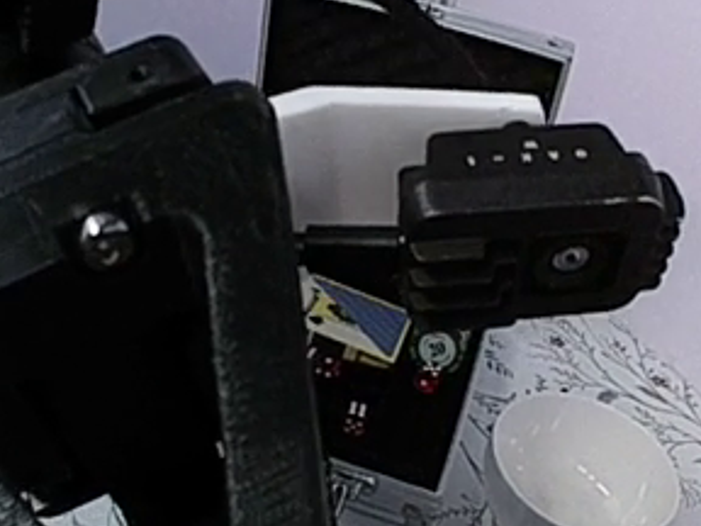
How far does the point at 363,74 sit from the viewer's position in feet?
1.789

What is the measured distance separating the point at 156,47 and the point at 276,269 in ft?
0.148

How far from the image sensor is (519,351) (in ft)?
2.090

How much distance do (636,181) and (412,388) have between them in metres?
0.431

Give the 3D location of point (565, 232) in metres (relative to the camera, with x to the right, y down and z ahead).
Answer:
(0.036, -0.005, 0.137)

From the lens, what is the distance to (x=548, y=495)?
0.477 metres

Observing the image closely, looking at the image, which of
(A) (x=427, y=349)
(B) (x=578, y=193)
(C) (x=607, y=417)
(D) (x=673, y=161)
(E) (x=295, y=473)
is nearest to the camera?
(E) (x=295, y=473)

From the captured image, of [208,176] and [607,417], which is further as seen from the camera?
[607,417]

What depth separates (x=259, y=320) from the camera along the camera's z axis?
87mm

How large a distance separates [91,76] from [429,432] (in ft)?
1.403

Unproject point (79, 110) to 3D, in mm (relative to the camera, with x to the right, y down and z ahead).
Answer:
(-35, -20, 104)

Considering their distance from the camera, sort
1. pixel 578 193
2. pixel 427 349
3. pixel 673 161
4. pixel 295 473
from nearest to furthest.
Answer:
pixel 295 473
pixel 578 193
pixel 427 349
pixel 673 161

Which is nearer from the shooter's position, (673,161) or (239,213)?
(239,213)

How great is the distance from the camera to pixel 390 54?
1.737 feet

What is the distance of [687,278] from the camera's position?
0.647 metres

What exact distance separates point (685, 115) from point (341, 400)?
36.0 centimetres

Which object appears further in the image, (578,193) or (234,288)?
(578,193)

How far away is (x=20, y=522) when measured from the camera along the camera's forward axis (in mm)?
76

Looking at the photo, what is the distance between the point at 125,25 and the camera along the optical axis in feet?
2.333

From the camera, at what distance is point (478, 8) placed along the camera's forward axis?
824 mm

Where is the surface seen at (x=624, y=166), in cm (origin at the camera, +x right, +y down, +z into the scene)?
(4.8, -1.7, 14.0)
